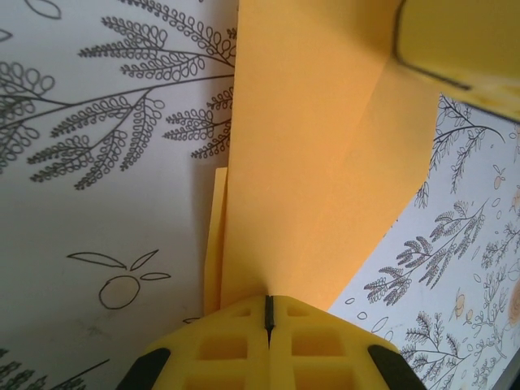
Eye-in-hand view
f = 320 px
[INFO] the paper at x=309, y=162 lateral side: Right.
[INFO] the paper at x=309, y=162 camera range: 92 mm.
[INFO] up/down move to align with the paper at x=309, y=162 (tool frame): 40 mm up.
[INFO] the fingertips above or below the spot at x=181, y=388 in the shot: Above.
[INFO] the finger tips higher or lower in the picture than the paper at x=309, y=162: Lower.
